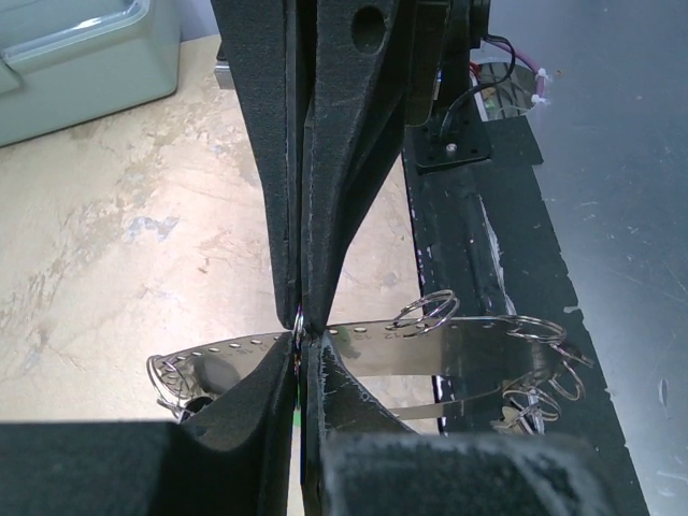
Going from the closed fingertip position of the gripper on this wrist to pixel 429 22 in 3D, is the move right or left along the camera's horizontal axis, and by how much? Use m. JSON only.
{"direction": "right", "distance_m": 0.036}

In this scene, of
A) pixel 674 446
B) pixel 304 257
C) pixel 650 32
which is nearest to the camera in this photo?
pixel 304 257

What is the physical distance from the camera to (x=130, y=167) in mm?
537

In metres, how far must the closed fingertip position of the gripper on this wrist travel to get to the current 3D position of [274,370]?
0.041

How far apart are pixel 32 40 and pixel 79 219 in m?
0.205

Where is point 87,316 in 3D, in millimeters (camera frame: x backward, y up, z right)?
(-427, -55, -242)

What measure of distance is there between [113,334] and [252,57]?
14.74 inches

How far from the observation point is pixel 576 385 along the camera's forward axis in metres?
0.310

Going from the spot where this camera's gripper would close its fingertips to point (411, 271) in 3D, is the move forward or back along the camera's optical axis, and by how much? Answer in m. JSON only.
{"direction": "forward", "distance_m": 0.243}

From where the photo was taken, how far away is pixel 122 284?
44.0 centimetres

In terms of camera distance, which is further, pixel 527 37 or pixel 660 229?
pixel 527 37

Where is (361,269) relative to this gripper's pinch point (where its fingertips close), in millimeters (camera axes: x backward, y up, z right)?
(-253, 16, 27)

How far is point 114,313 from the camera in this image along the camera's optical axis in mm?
423

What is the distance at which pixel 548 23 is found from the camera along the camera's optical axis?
1.727 feet

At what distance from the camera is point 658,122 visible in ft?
1.376

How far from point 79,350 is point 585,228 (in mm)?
447

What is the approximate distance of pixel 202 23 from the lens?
2.312ft

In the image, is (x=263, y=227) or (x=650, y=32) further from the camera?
(x=650, y=32)

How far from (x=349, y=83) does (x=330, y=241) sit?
0.039 m

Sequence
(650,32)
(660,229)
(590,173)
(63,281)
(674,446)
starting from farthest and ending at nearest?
(650,32)
(63,281)
(590,173)
(660,229)
(674,446)

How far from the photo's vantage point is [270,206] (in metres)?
0.120

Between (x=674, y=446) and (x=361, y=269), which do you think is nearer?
(x=674, y=446)

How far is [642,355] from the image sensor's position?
31.4 cm

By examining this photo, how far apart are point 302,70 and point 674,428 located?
12.46 inches

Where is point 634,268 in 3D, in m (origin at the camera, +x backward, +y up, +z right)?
(-0.348, -0.008, 0.217)

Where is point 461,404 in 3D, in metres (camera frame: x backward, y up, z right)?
(-0.322, -0.102, 0.082)

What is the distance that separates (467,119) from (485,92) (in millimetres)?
47
